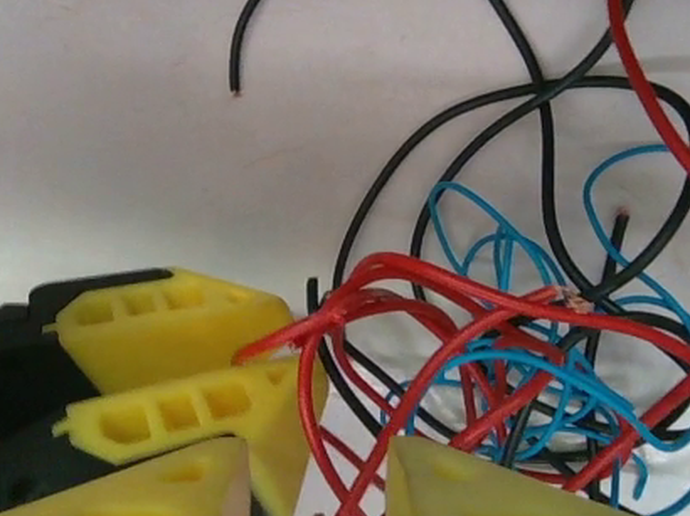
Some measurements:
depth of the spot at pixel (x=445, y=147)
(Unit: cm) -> 19.9 centimeters
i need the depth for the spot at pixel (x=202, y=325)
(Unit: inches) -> 6.9 inches
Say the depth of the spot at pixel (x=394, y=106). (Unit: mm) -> 202 millimeters
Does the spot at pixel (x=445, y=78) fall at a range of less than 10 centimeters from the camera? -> no
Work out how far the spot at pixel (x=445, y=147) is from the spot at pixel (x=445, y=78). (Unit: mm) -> 20 millimeters
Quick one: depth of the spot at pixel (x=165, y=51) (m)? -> 0.225 meters
